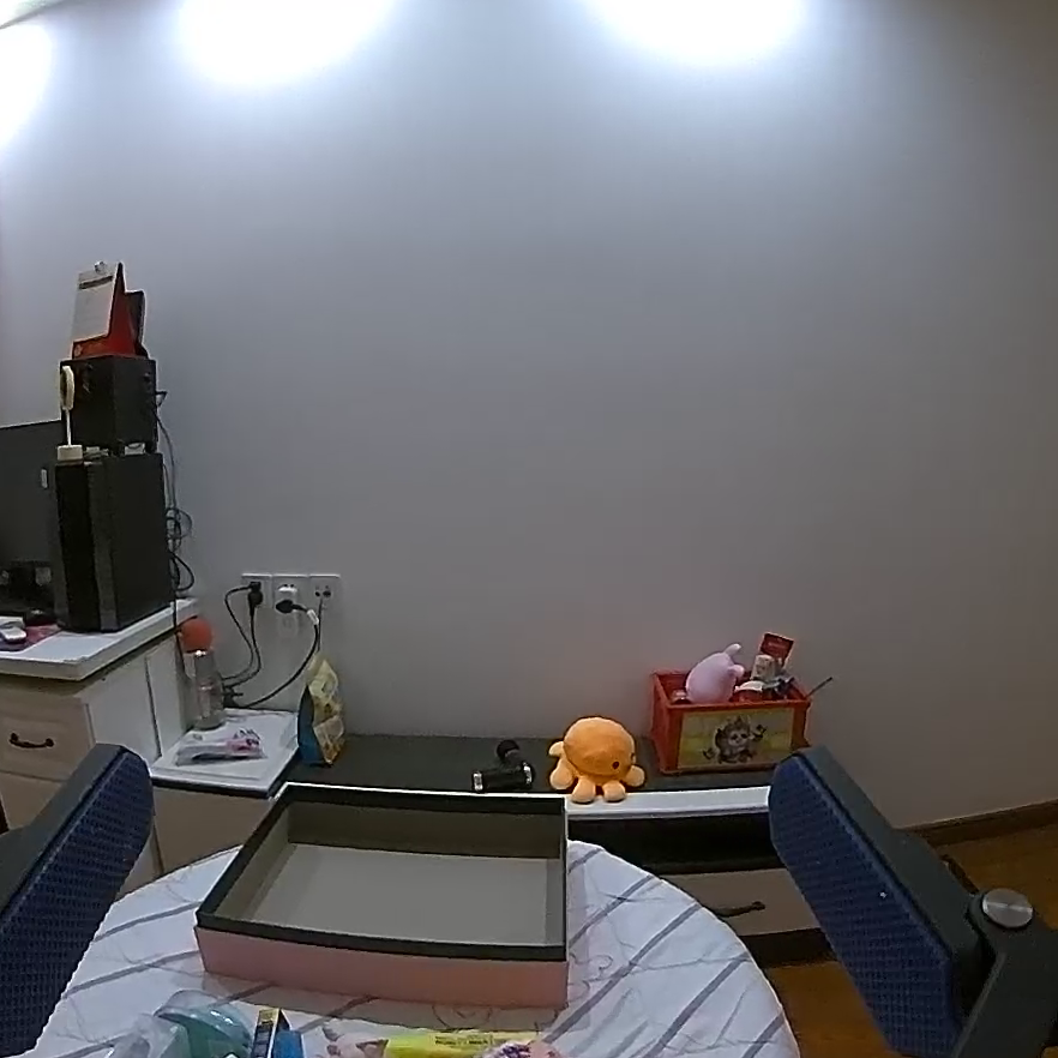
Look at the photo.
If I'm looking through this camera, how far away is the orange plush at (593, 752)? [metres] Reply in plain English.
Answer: The range from the camera to the orange plush at (593, 752) is 1.37 metres.
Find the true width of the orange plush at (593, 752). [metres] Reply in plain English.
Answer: The span of the orange plush at (593, 752) from edge to edge is 0.16 metres.
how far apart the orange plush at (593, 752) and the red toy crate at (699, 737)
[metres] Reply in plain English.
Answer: distance from the orange plush at (593, 752) to the red toy crate at (699, 737) is roughly 0.24 metres
